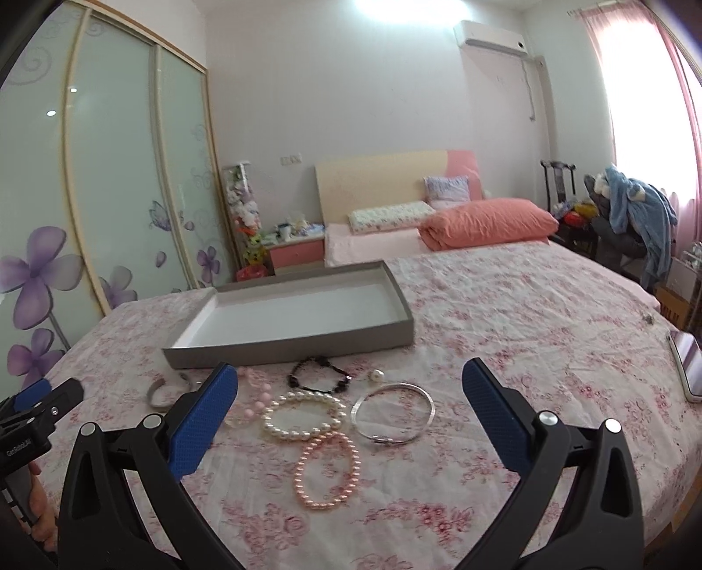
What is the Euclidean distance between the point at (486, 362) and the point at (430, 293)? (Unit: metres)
I get 0.169 metres.
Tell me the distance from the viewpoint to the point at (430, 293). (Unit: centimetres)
Roughly 39.6 centimetres from the viewpoint.
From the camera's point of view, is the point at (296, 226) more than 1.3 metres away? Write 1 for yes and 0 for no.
1
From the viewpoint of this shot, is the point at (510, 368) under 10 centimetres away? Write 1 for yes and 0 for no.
0
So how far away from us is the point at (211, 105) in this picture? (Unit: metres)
1.846 metres from the camera.
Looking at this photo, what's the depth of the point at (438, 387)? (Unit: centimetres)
It's about 22.6 centimetres away.
